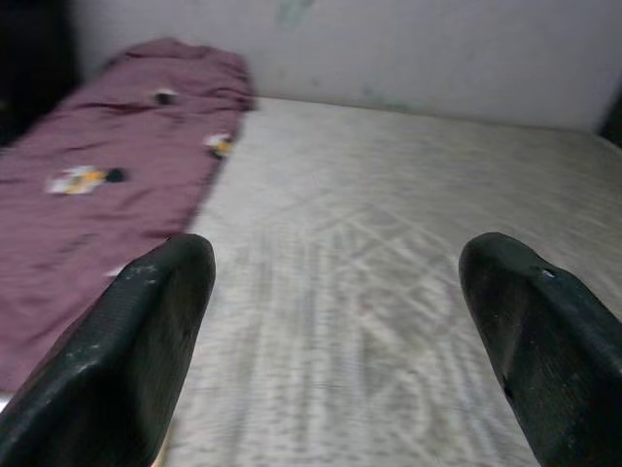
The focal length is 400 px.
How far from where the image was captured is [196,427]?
1.393 feet

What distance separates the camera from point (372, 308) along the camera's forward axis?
1.944ft

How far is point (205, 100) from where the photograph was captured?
1082 mm

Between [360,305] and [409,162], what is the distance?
1.788 feet

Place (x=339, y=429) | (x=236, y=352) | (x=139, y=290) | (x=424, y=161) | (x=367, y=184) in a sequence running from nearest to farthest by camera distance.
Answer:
(x=139, y=290), (x=339, y=429), (x=236, y=352), (x=367, y=184), (x=424, y=161)

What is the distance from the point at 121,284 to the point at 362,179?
2.851 feet

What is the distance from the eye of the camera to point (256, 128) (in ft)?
3.567

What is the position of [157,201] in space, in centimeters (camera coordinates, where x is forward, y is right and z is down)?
(72.1, -28.4, -5.9)

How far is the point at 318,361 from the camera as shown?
1.667ft

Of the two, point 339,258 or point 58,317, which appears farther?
point 339,258

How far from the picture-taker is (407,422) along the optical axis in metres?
0.452

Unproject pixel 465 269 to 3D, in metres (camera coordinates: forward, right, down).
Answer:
(0.102, 0.039, 0.009)

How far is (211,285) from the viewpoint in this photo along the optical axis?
0.105 metres

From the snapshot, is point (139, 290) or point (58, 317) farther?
point (58, 317)

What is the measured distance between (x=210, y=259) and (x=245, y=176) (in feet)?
2.600

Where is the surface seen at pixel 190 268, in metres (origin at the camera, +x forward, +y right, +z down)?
(0.086, -0.027, 0.007)

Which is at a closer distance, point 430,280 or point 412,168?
point 430,280

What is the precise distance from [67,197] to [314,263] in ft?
1.513

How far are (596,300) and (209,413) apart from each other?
1.466 feet

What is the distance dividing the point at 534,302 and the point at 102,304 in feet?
0.247

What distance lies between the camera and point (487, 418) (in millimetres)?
465

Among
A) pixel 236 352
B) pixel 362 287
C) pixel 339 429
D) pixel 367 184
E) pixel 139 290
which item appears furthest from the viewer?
pixel 367 184

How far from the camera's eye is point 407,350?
536 millimetres
